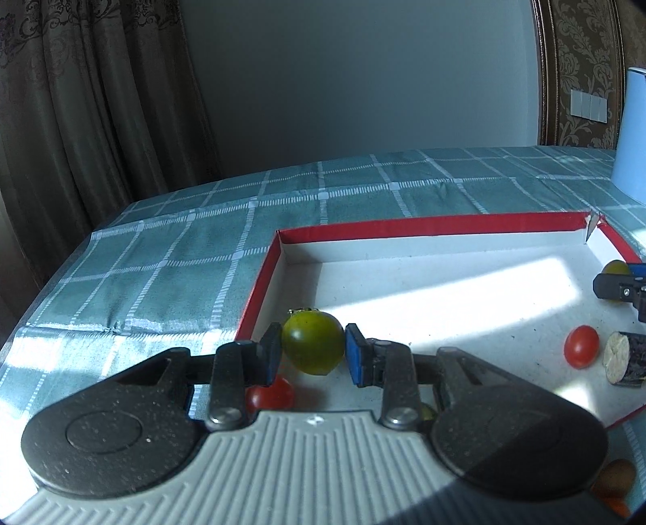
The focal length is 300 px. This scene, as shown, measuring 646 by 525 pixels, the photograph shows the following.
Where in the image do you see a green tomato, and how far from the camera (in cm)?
(313, 342), 13.5 cm

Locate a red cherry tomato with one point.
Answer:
(582, 346)

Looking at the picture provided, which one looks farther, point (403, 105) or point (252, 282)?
point (403, 105)

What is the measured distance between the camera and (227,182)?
1.650 ft

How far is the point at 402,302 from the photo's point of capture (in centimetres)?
20.8

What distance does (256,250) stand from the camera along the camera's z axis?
29.5 centimetres

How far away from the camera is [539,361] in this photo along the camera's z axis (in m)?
0.14

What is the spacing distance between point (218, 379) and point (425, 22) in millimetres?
1065

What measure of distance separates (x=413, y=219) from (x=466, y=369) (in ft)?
0.56

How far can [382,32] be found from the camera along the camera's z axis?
75.9 centimetres

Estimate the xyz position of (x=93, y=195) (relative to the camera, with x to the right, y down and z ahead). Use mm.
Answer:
(-562, -153, 603)

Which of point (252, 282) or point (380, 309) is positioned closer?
point (380, 309)

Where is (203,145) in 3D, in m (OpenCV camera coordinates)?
(-0.451, -0.444, 1.102)

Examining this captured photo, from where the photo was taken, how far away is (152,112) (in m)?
0.85

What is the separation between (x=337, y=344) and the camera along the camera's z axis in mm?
138

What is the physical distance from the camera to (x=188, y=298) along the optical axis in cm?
25.0

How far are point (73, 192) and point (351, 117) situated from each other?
896 mm

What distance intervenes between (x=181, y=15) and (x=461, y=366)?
1.34 metres

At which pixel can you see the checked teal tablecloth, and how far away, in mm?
(170,259), 311 mm

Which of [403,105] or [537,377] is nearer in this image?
[537,377]

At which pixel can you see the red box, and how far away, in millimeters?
[259, 295], 198 millimeters
